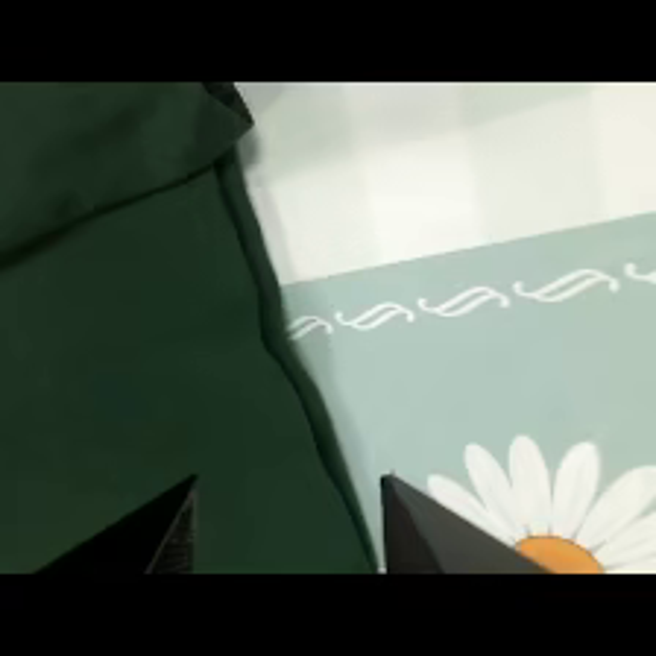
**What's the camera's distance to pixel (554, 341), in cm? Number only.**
24.0

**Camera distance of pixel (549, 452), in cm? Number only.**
25.4

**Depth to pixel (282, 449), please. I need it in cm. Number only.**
30.8

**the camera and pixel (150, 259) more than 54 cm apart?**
No

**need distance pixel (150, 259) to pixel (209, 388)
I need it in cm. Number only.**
6.3

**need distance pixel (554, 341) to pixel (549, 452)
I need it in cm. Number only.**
4.4

